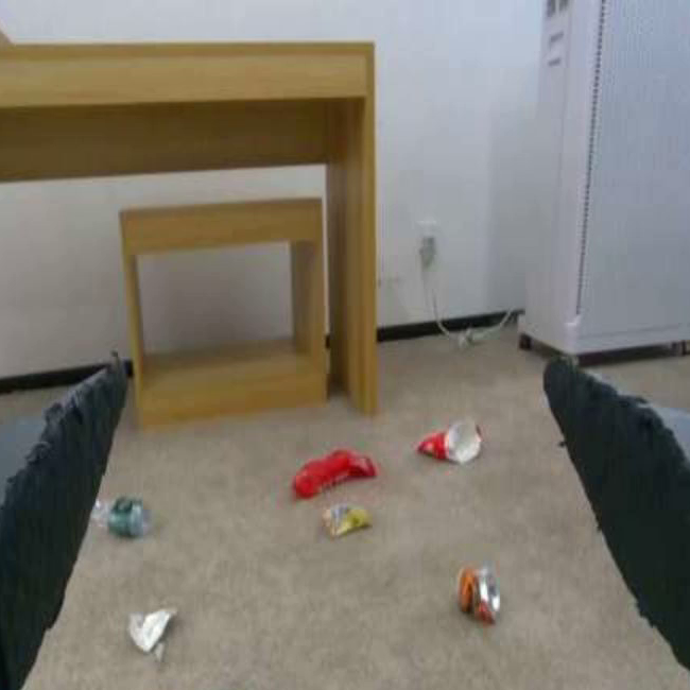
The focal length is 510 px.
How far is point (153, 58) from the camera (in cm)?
122.8
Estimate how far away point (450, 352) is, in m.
2.008
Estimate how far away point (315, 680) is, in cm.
73.1
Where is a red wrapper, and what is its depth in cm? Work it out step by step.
Pixel: (344, 465)
Edge pixels: (292, 484), (370, 458)
Size in the image = √((370 − 292)² + (484 − 458)²) = 82 px
True size ≈ 20.1 cm
Depth = focal length × true size ÷ size in the image = 510 × 20.1 ÷ 82 = 125.0 cm
